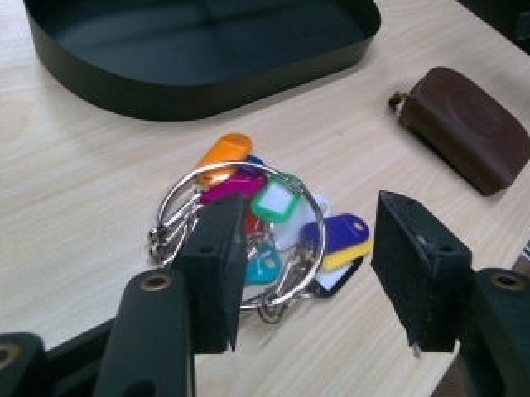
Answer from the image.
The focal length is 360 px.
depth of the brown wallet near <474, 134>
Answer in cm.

26.9 cm.

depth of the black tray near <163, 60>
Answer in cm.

25.1 cm.

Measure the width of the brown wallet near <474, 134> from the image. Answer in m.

0.100 m.

